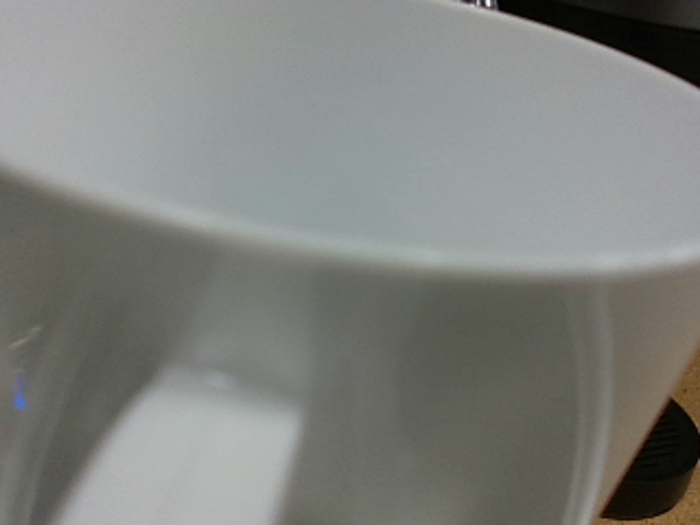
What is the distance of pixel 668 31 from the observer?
1.014ft

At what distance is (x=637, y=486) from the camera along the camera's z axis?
38.9cm

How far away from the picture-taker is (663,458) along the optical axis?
40.9cm
